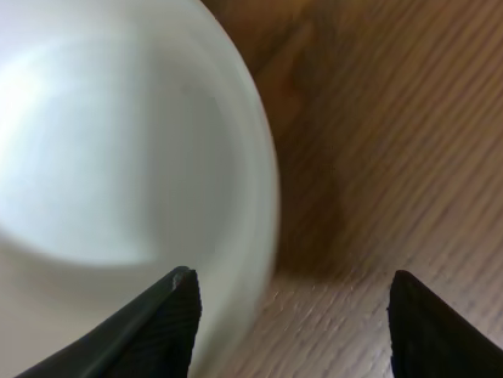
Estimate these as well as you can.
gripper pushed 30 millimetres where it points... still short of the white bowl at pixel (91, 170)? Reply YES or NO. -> YES
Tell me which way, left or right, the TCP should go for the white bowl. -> Left
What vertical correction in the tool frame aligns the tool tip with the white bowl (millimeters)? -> Up by 14 millimetres
